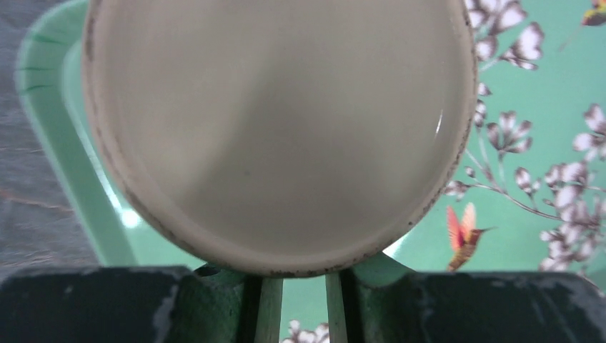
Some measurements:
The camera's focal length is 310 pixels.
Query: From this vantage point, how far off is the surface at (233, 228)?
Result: It's 3.0 in away.
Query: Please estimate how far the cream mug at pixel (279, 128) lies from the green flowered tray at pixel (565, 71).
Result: I'd say 10.4 in.
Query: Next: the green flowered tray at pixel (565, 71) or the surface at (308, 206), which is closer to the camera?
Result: The closer one is the surface at (308, 206).
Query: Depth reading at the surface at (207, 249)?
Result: I'd estimate 2.9 in.
